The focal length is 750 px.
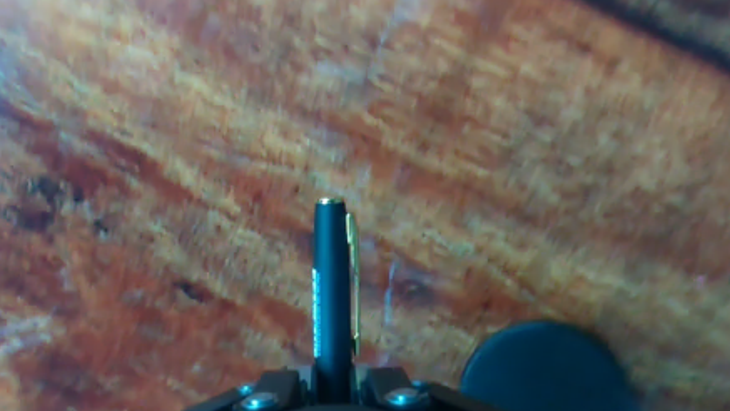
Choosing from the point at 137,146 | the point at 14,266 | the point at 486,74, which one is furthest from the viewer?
the point at 14,266

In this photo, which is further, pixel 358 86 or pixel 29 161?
pixel 29 161

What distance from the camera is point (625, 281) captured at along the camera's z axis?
368mm

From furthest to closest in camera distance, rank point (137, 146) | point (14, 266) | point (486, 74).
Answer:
1. point (14, 266)
2. point (137, 146)
3. point (486, 74)

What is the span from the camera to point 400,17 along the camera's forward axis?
34.0 cm

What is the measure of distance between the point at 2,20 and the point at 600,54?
28.0 centimetres

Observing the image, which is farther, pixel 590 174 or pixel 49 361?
pixel 49 361

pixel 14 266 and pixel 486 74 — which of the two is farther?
pixel 14 266

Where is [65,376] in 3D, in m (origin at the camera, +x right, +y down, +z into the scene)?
(-0.162, 0.092, 0.410)

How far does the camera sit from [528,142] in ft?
1.158

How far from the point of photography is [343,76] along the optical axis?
350 millimetres

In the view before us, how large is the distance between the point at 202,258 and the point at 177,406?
0.286ft

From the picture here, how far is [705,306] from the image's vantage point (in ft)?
1.209

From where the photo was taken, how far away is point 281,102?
356 mm

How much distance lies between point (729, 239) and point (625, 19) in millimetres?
115

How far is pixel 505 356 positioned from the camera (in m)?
0.361

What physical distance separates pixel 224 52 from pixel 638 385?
0.259m

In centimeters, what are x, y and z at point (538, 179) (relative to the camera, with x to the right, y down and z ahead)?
(8.2, -1.2, 35.8)

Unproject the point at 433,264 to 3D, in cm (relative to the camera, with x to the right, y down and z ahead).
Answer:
(3.4, 2.9, 37.4)

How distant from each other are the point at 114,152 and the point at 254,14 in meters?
0.100

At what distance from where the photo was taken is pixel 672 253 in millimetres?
362

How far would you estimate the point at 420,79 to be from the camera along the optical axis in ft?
1.142

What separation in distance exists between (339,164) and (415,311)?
84 mm
